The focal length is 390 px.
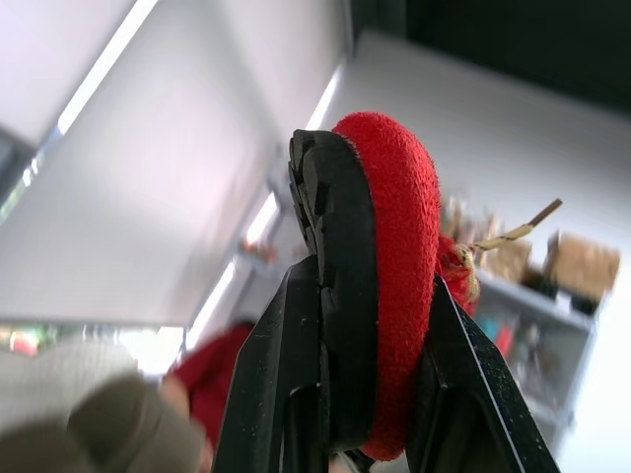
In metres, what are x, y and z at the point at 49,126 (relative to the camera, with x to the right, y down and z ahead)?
(-0.669, -0.263, 0.964)

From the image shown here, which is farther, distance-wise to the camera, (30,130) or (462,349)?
(30,130)

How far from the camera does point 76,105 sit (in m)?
1.01

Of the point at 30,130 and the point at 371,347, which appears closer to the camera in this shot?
the point at 371,347

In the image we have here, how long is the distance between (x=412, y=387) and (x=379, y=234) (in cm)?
2.6

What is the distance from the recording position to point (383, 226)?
0.07 m

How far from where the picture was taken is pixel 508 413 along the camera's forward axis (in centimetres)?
5.6

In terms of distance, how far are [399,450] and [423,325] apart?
0.98 inches

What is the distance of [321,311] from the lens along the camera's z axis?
6.8 centimetres

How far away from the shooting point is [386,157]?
0.236ft

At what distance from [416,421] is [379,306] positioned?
21mm

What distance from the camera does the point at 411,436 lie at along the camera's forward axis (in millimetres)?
67

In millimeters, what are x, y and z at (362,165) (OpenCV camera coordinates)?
(9, -13, 75)

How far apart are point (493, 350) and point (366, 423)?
0.082ft

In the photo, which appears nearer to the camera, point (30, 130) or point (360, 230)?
point (360, 230)

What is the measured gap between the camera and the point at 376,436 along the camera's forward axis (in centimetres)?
6.8

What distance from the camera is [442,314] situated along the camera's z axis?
70mm

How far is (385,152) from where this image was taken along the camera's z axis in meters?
0.07

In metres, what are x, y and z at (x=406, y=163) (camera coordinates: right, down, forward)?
(0.016, -0.012, 0.069)
